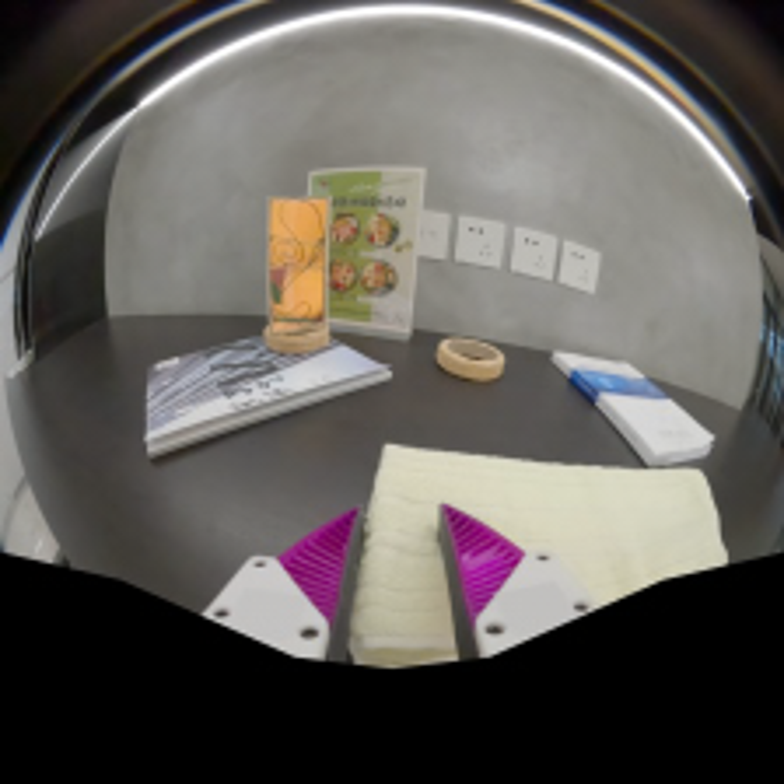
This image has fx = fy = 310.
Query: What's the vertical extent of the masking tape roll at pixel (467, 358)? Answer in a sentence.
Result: It's 2.9cm tall.
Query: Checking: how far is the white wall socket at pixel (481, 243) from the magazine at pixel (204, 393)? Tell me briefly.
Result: About 50.0cm apart.
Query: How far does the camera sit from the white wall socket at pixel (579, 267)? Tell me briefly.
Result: About 47.3cm from the camera.
